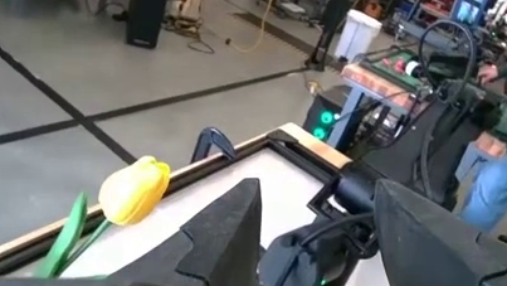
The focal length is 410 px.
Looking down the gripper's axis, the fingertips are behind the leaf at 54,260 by 4.5 inches.
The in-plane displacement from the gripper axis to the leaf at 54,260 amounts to 6.1 inches left and 4.3 inches down.
